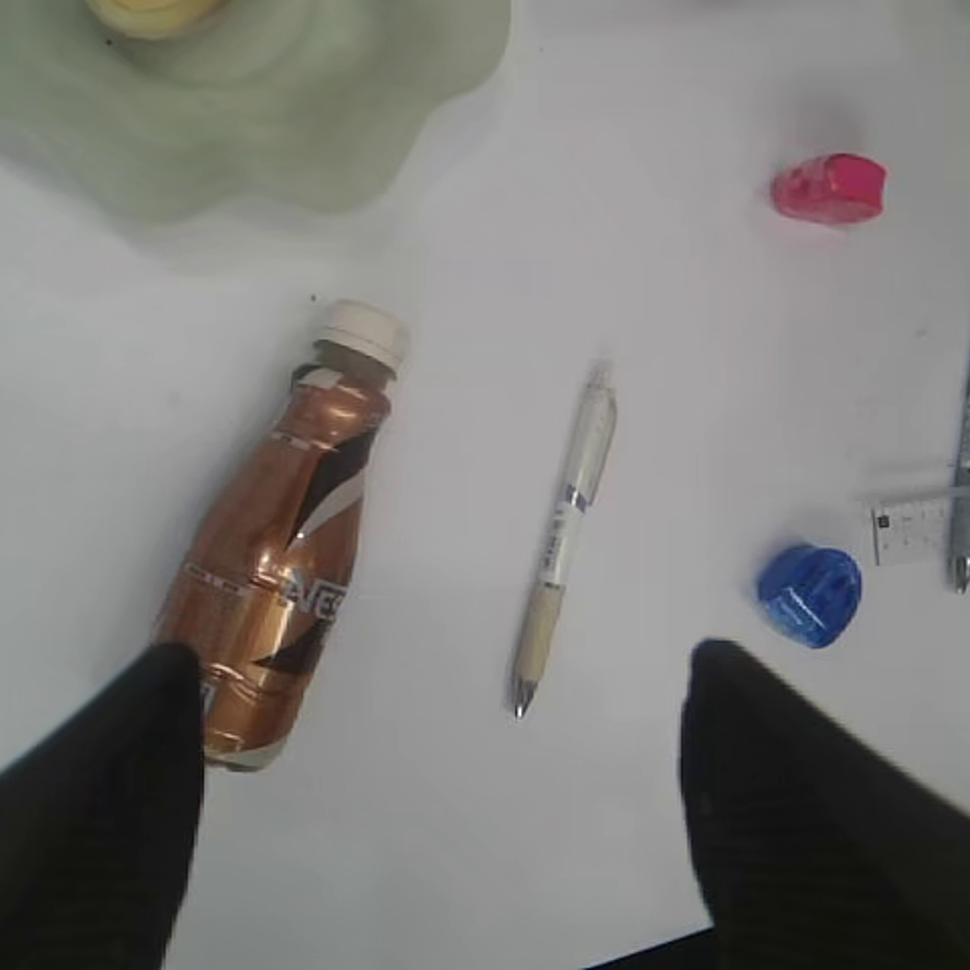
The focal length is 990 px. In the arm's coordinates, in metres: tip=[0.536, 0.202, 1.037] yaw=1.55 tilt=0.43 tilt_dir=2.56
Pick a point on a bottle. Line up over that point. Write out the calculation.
Bottle: pixel (259, 587)
Where the gripper would land: (280, 544)
Gap right in the picture: about -0.007 m
Gap up in the picture: about -0.013 m
Picture right, in the arm's axes = (cos(yaw), sin(yaw)) = (cos(1.55), sin(1.55)) = (0.021, 1.000)
Picture up, in the arm's axes = (-sin(yaw), cos(yaw)) = (-1.000, 0.021)
Move = gap right * picture right + gap up * picture up = -0.007 * (0.021, 1.000) + (-0.013) * (-1.000, 0.021) = (0.013, -0.007) m
Goal = tip + move = (0.536, 0.202) + (0.013, -0.007) = (0.549, 0.195) m
Length of the move = sqrt(0.013^2 + (-0.007)^2) = 0.015 m
Lined up before the move (within 0.02 m)? 0.015 < 0.02, so yes
